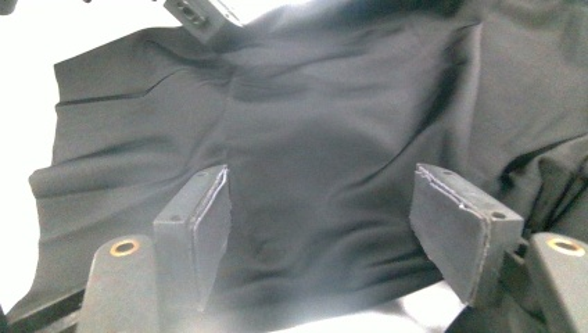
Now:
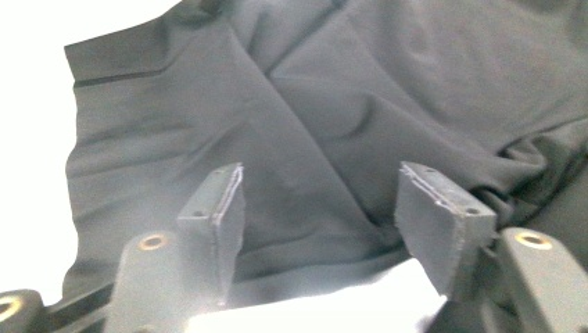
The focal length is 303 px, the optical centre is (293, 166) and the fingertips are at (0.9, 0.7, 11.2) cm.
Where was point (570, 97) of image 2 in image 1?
[566, 114]
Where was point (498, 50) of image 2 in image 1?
[492, 68]
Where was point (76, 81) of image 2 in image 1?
[61, 101]
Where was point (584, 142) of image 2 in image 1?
[583, 162]
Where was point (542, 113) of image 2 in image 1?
[539, 132]
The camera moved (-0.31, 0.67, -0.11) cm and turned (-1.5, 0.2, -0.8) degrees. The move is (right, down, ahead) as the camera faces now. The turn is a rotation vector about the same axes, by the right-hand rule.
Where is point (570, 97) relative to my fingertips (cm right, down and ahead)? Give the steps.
Same point in image 1: (566, 114)
Lens distortion: small
Without the rotation = (566, 114) rotated by (1.5, -0.2, 0.8) degrees = (566, 110)
Disparity in y = 110 - 97 = 13 px
Pixels from centre = 110 - 166 = -56 px
Depth = (focal length · move down - pixels from centre · move ahead) / disparity = (303 · 0.67 - (-56) · (-0.11)) / 13 = (203.01 - 6.16) / 13 = 196.85 / 13 = 15.1 cm
Right of the camera ≈ 14.0 cm
Down from the camera ≈ -3.5 cm
From the fingertips = (right, down, depth) - fingertips = (14.0, -3.5, 15.1) - (0.9, 0.7, 11.2) = (13.1, -4.2, 3.9) cm
Between the fingers? no
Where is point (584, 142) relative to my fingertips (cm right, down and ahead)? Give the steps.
Same point in image 1: (583, 162)
Lens distortion: small
Without the rotation = (583, 162) rotated by (1.5, -0.2, 0.8) degrees = (581, 158)
Disparity in y = 158 - 142 = 16 px
Pixels from centre = 158 - 166 = -8 px
Depth = (focal length · move down - pixels from centre · move ahead) / disparity = (303 · 0.67 - (-8) · (-0.11)) / 16 = (203.01 - 0.88) / 16 = 202.13 / 16 = 12.6 cm
Right of the camera = (x - centre x) · depth / focal length = (584 - 293) · 12.6 / 303 = 12.1 cm
Down from the camera = (y - centre y) · depth / focal length = (142 - 166) · 12.6 / 303 = -1.0 cm
From the fingertips = (right, down, depth) - fingertips = (12.1, -1.0, 12.6) - (0.9, 0.7, 11.2) = (11.2, -1.7, 1.4) cm
Between the fingers? no
